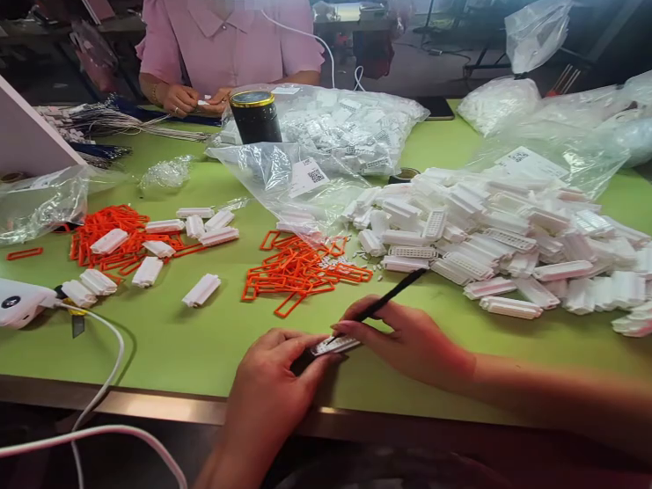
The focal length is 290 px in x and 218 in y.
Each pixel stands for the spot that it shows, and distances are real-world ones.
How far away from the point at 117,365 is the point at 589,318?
0.517m

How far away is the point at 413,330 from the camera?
234 mm

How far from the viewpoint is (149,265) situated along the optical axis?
1.215ft

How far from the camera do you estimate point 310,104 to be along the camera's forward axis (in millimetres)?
604

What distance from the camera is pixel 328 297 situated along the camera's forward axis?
1.142ft

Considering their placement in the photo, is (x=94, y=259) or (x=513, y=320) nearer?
(x=513, y=320)

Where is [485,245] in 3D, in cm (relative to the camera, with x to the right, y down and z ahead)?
(19.5, 0.4, 36.5)

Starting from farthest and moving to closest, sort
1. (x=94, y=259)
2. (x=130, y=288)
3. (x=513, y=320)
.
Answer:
(x=94, y=259) > (x=130, y=288) > (x=513, y=320)

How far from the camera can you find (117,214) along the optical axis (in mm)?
465

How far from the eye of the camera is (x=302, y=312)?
332 millimetres

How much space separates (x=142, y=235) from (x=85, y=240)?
0.083m

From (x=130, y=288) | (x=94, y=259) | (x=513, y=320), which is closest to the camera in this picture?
(x=513, y=320)

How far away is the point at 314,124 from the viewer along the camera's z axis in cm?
52.2

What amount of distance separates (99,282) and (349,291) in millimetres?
319

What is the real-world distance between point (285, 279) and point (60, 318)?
0.953ft

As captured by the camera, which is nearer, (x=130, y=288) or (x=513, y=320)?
(x=513, y=320)

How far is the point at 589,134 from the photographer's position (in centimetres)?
54.1

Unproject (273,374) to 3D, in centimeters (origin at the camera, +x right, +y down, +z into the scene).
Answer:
(-4.3, 14.2, 22.2)

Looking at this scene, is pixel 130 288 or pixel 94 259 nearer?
pixel 130 288

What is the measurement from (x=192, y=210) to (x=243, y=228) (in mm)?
95

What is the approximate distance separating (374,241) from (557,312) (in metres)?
0.232

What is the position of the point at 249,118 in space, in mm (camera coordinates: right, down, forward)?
(-112, -239, 434)

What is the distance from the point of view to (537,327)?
12.45 inches
